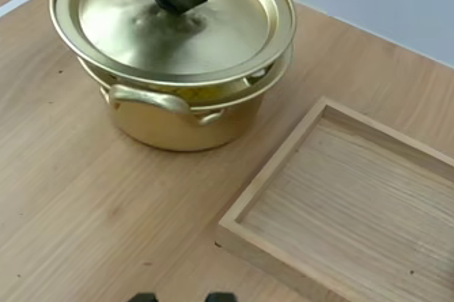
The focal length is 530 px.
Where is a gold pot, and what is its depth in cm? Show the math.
Location: (184, 80)
Opposite edges: (79, 57), (292, 38)
Apparent size = √((292 − 79)² + (57 − 38)²) = 214 px
True size ≈ 14.5 cm
Depth = focal length × true size ÷ apparent size = 530 × 14.5 ÷ 214 = 35.9 cm
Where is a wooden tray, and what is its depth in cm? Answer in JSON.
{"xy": [363, 216], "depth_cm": 39.0}
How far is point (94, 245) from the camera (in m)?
0.362
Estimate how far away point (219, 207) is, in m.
0.393
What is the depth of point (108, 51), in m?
0.349
